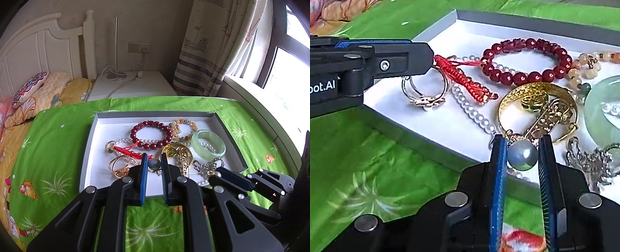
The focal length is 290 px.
Comparing pixel (x=391, y=216) and the grey pearl at (x=524, y=151), the more distant object is pixel (x=391, y=216).
The camera's distance to pixel (x=604, y=175) comes out to 15 cm.
From where the picture was taken, pixel (x=443, y=167) is about 21 cm away.
Seen from the camera, pixel (x=481, y=145) lies at a depth of 21 cm.
The camera depth at pixel (x=546, y=13) is 33 cm.
Pixel (x=551, y=30) appears at a camera distance of 27 cm.
